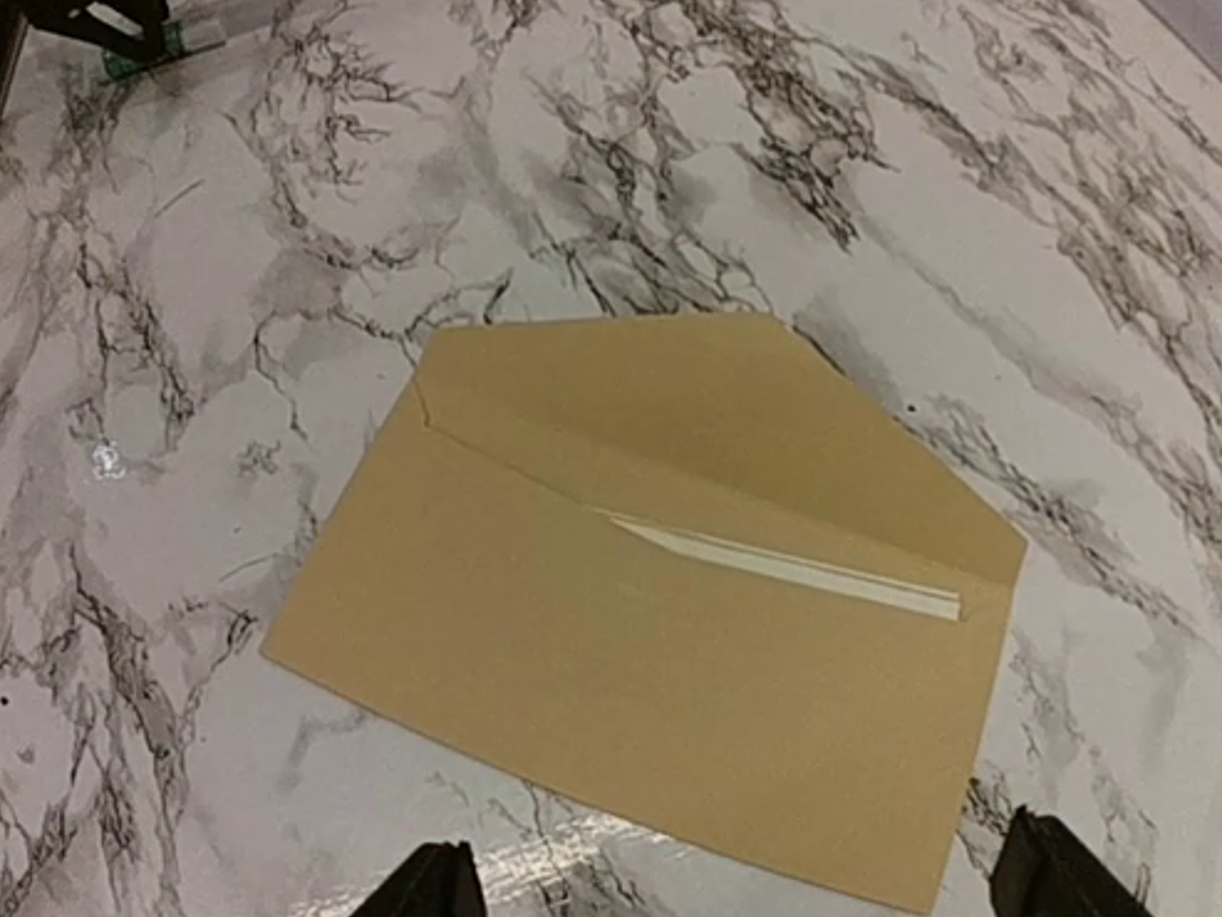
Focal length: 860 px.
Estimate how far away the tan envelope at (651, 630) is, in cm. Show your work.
Physical size ≈ 16.1 cm
Edge pixels: (589, 801), (767, 317)
Size in the image = √((767 − 589)² + (801 − 317)²) = 516 px
Distance = focal length × physical size ÷ size in the image = 860 × 16.1 ÷ 516 = 26.8 cm
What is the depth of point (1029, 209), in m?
0.359
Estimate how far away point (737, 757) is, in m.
0.241
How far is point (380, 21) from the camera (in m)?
0.382
